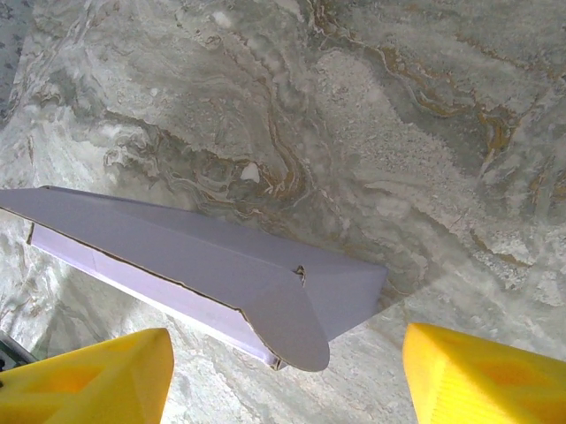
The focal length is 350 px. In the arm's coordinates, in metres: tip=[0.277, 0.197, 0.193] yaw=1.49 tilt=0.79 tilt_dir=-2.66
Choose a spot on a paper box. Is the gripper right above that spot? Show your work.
Paper box: pixel (274, 296)
Going straight down, the gripper lands at: (404, 305)
Offset right in the image: about -0.015 m
Offset up in the image: about 0.012 m
Image right, in the arm's axes = (cos(yaw), sin(yaw)) = (cos(1.49), sin(1.49)) = (0.081, 0.997)
Image up, in the arm's axes = (-sin(yaw), cos(yaw)) = (-0.997, 0.081)
Move = offset right * image right + offset up * image up = -0.015 * (0.081, 0.997) + 0.012 * (-0.997, 0.081) = (-0.013, -0.014) m
New position = tip + move = (0.277, 0.197) + (-0.013, -0.014) = (0.264, 0.183) m
Length of the move = sqrt((-0.013)^2 + (-0.014)^2) = 0.019 m
Lined up (within 0.02 m)? 0.019 < 0.02, so yes
